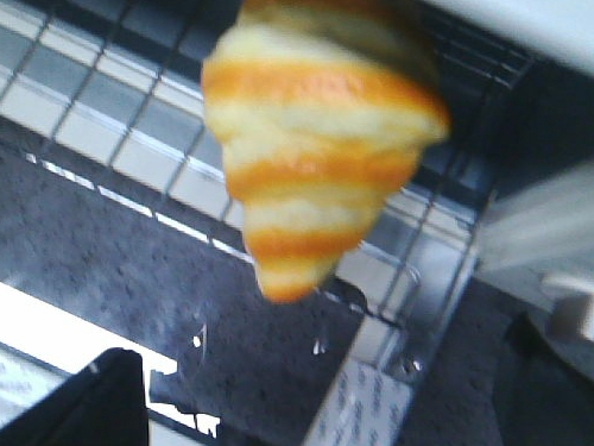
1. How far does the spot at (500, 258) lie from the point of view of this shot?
230 millimeters
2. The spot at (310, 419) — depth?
262 millimeters
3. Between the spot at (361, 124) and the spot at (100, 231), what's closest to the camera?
the spot at (361, 124)
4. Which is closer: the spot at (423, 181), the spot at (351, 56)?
the spot at (351, 56)
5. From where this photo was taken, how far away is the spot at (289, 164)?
183 millimeters
